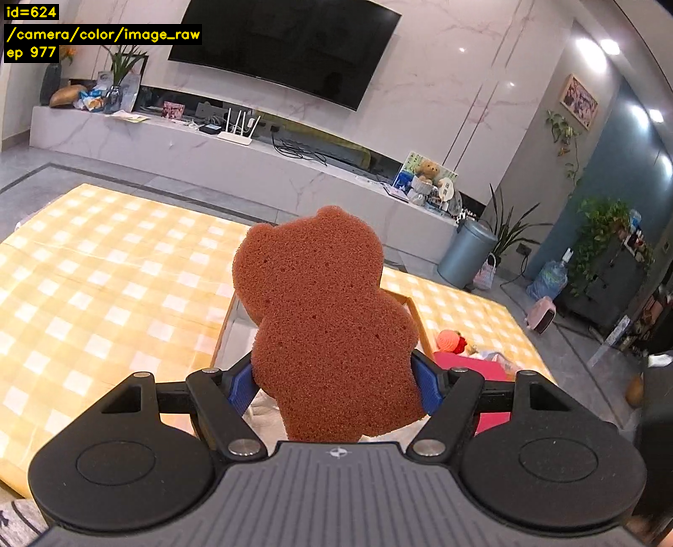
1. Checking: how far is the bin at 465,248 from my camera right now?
5.7 feet
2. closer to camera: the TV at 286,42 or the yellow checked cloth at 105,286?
The yellow checked cloth
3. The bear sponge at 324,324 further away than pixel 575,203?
No
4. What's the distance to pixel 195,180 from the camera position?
5.2 feet
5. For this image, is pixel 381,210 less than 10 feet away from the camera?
Yes
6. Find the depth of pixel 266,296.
0.4 feet
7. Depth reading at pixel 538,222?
7.1 feet
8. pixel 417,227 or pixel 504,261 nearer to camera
Pixel 417,227
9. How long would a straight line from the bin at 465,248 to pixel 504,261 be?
2.8 feet
